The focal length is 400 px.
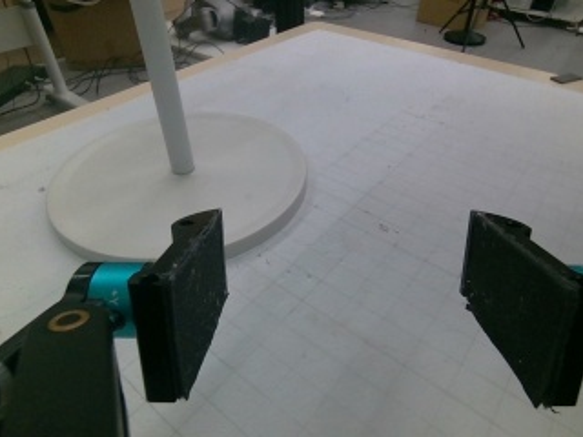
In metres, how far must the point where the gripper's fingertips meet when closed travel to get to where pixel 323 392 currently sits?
0.122

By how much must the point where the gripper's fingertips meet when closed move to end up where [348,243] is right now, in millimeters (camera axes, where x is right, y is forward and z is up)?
(27, 170, -12)

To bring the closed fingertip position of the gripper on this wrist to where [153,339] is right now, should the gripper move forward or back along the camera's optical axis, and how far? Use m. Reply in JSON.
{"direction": "back", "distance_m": 0.039}

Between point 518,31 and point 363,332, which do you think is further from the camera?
point 518,31

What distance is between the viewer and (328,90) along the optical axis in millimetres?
484

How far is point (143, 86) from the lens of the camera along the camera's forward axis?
50.5 centimetres

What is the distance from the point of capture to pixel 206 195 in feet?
1.009

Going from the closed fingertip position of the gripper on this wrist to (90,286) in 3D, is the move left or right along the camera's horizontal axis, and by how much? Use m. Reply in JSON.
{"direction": "left", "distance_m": 0.055}

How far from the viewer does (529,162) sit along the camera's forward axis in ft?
1.186

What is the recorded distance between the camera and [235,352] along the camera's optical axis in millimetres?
219

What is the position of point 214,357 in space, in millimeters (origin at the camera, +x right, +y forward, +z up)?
(-42, 217, -76)

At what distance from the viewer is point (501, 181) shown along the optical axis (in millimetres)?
340

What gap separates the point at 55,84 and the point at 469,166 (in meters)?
1.959

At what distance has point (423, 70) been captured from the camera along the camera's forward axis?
1.759 ft

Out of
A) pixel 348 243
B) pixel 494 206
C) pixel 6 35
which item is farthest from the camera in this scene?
pixel 6 35

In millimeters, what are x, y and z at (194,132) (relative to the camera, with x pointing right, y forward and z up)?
(-93, 382, 83)

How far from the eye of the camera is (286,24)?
1412 mm

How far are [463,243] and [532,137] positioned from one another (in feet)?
0.656

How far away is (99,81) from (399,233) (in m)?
2.224

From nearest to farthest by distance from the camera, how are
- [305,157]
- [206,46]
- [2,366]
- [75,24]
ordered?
[2,366] → [305,157] → [75,24] → [206,46]

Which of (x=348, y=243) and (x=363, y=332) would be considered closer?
(x=363, y=332)

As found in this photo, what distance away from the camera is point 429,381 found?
0.205 metres

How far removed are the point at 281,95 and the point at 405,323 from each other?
328 millimetres

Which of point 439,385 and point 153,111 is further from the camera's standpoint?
point 153,111

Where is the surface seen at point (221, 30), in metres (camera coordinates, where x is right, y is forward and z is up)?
(-0.419, 2.371, 1.134)

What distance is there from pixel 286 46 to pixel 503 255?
0.596 meters

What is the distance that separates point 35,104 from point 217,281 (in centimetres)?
220.8
